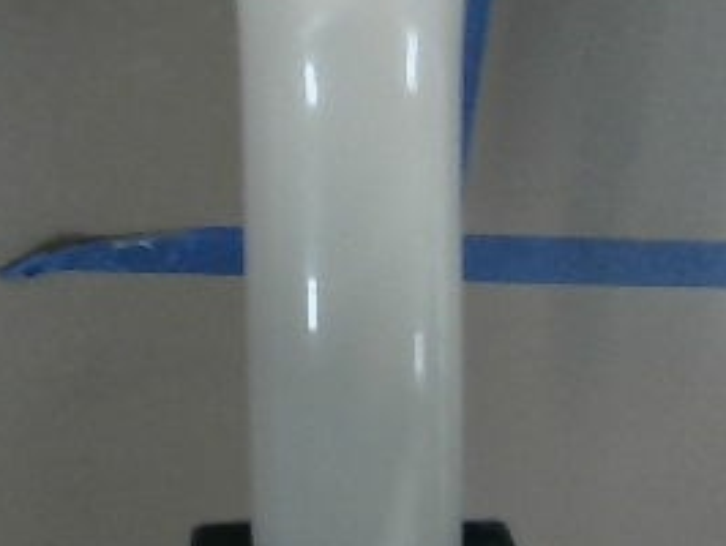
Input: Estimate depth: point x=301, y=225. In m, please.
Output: Estimated at 0.137 meters.
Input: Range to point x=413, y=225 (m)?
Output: Looks like 0.138 meters.
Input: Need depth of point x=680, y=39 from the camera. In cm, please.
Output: Close to 22.7 centimeters.
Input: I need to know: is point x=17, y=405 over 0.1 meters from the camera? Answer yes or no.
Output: yes
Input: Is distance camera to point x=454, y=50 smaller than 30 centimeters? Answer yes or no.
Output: yes
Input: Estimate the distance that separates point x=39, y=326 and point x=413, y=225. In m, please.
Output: Around 0.115 meters.
